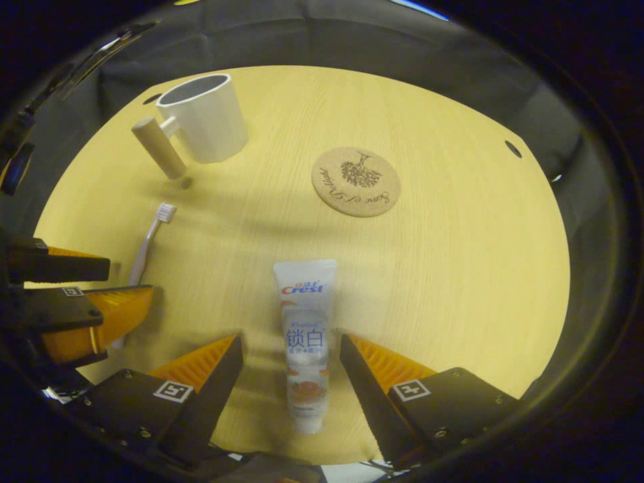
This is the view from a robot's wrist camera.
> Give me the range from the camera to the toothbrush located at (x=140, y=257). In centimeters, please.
15.0
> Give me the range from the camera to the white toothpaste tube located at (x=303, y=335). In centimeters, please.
12.8
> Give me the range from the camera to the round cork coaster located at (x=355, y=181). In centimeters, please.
20.5
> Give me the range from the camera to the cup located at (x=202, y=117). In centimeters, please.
13.7
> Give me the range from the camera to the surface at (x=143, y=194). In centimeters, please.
18.3
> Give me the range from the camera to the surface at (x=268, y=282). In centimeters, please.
16.5
